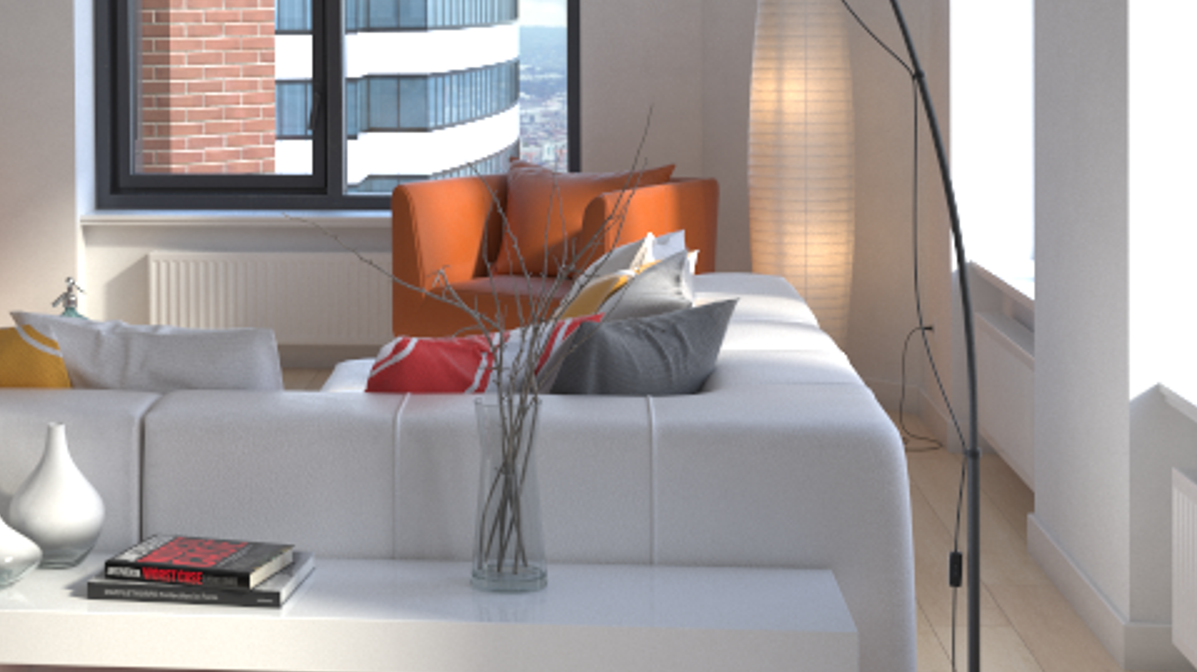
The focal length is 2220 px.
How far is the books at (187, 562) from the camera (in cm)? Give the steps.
Opposite edges: (114, 556), (289, 568)
Actual span ≈ 27.0 cm
Apparent span = √((289 - 114)² + (568 - 556)²) = 175 px
Distance from the camera = focal length × actual span / apparent span = 2220 × 27.0 / 175 = 342.5 cm
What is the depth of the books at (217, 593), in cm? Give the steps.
Opposite edges: (85, 593), (313, 570)
Actual span ≈ 35.4 cm
Apparent span = √((313 - 85)² + (593 - 570)²) = 229 px
Distance from the camera = focal length × actual span / apparent span = 2220 × 35.4 / 229 = 343.2 cm
